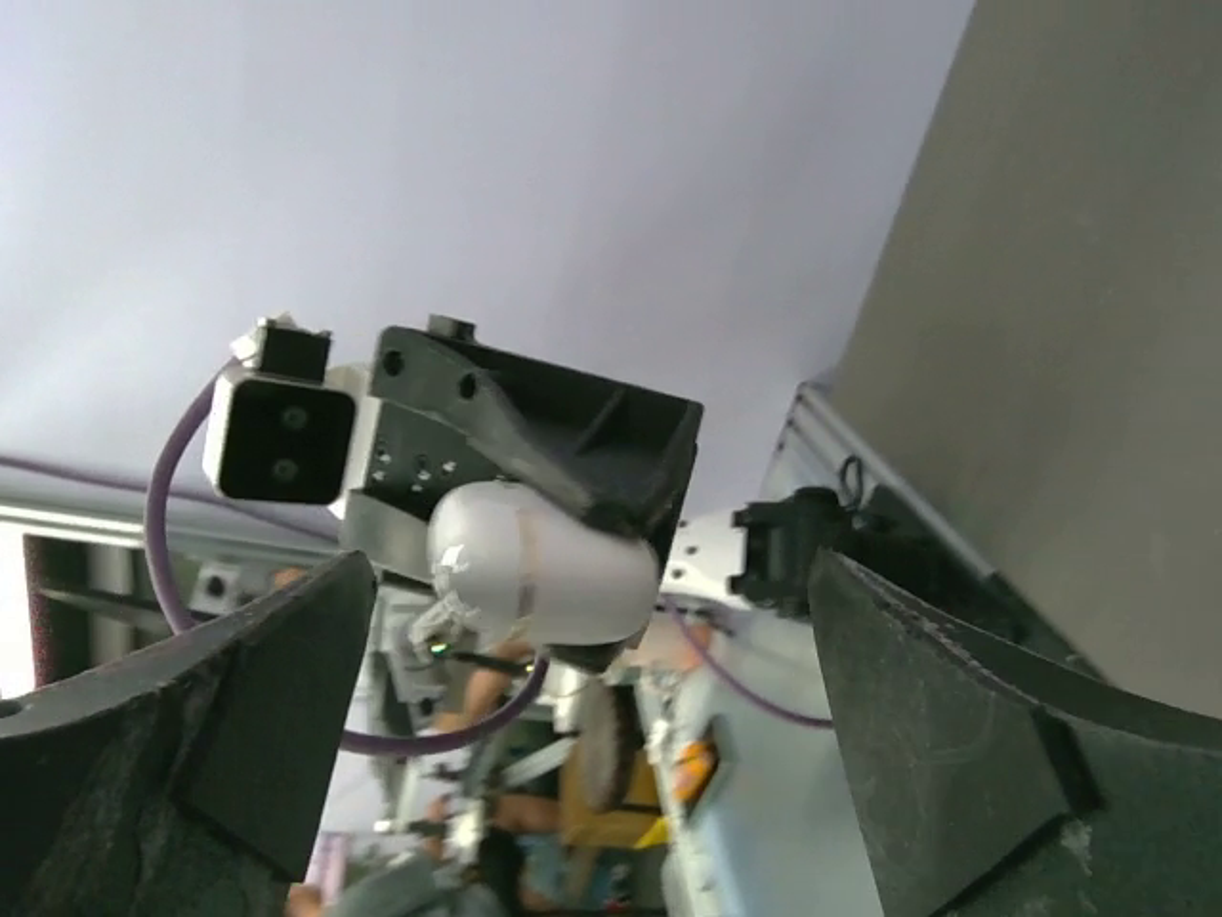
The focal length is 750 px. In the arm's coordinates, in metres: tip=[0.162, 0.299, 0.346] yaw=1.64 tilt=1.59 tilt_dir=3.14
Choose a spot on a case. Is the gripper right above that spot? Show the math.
Case: at (543, 558)
Where the gripper would land: (592, 566)
Offset right in the picture ≈ 0.007 m, ignoring height (the point only appears left of the landing spot because of the viewpoint)
Offset up in the picture ≈ -0.005 m
Picture right, in the arm's axes = (cos(yaw), sin(yaw)) = (cos(1.64), sin(1.64)) = (-0.069, 0.998)
Picture up, in the arm's axes = (-sin(yaw), cos(yaw)) = (-0.998, -0.069)
Move = offset right * picture right + offset up * picture up = 0.007 * (-0.069, 0.998) + (-0.005) * (-0.998, -0.069) = (0.005, 0.007) m
New position = tip + move = (0.162, 0.299) + (0.005, 0.007) = (0.167, 0.306) m
Distance to move = sqrt(0.005^2 + 0.007^2) = 0.009 m
Lined up (within 0.02 m)? 0.009 < 0.02, so yes
